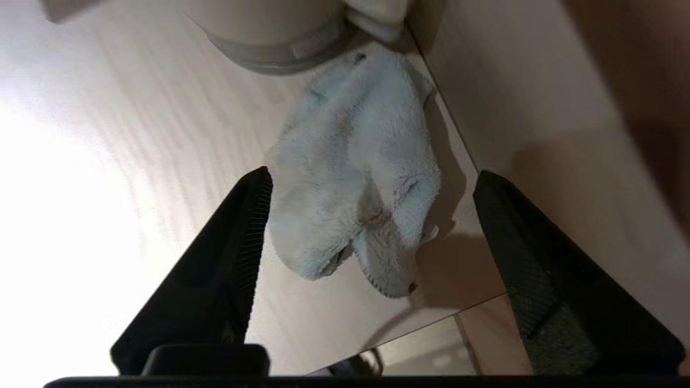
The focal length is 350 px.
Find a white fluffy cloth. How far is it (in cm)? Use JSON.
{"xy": [351, 162], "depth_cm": 22.4}
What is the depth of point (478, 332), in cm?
26.9
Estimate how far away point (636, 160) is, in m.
0.121
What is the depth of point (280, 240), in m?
0.266
